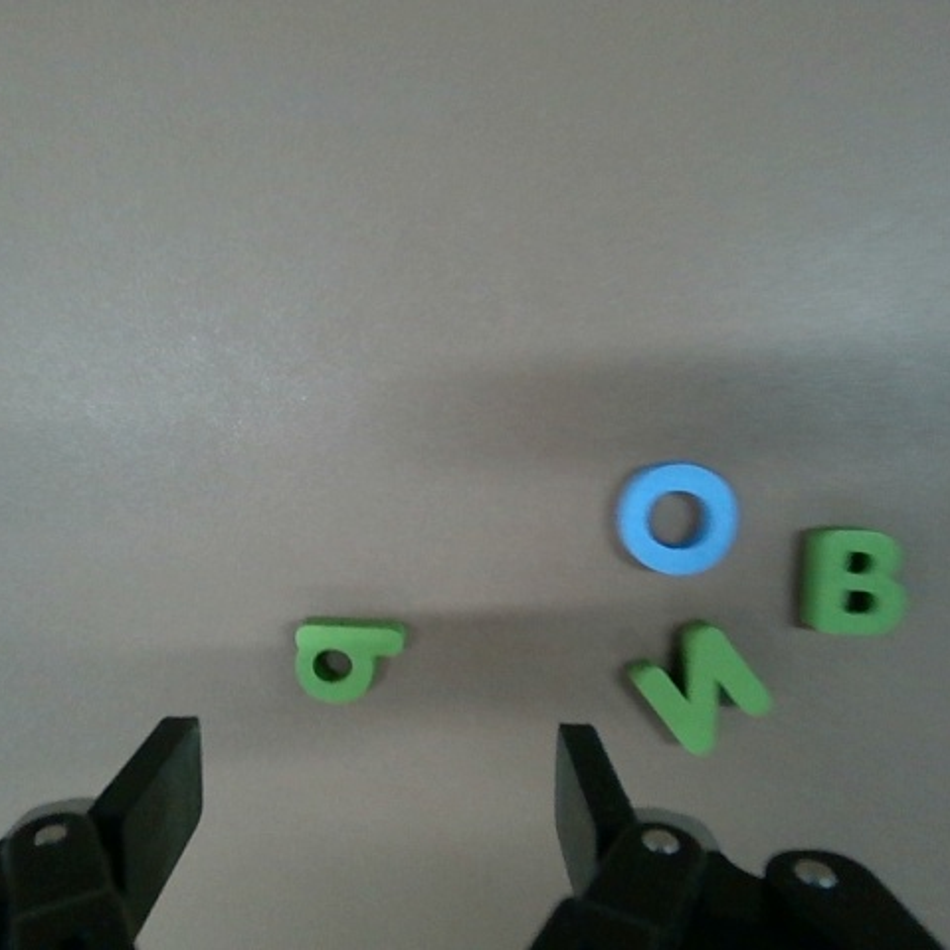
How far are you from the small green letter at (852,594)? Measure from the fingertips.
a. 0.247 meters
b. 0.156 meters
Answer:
b
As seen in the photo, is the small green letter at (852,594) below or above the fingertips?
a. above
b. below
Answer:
a
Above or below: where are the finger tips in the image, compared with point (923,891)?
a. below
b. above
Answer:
b
